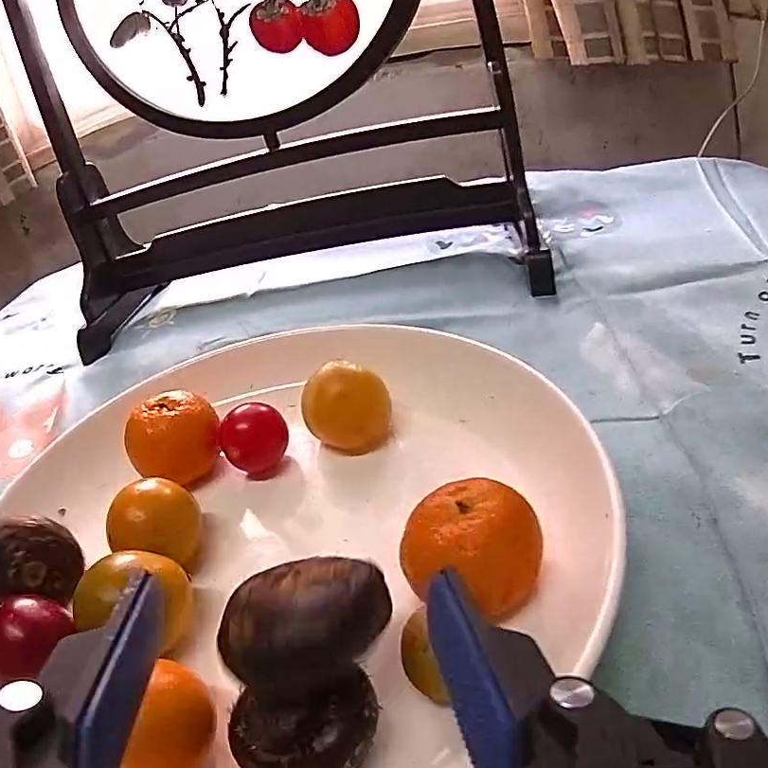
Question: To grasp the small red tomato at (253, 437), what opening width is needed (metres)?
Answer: Close to 0.031 metres.

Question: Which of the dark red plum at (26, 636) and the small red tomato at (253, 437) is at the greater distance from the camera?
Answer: My answer is the small red tomato.

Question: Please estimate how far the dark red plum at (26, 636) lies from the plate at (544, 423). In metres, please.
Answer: Just about 0.200 metres.

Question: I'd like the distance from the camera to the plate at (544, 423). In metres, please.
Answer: Roughly 0.207 metres from the viewpoint.

